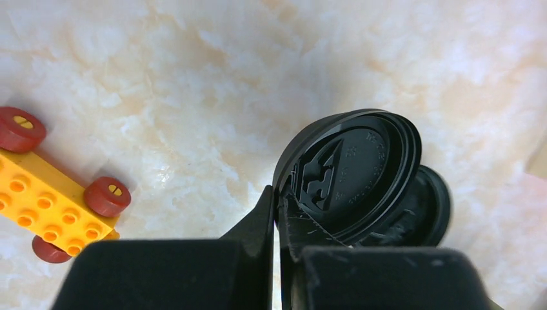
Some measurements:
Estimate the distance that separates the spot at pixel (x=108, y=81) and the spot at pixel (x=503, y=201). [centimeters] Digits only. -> 38.9
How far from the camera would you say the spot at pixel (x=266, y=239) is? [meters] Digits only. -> 0.080
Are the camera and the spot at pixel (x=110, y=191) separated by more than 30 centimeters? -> no
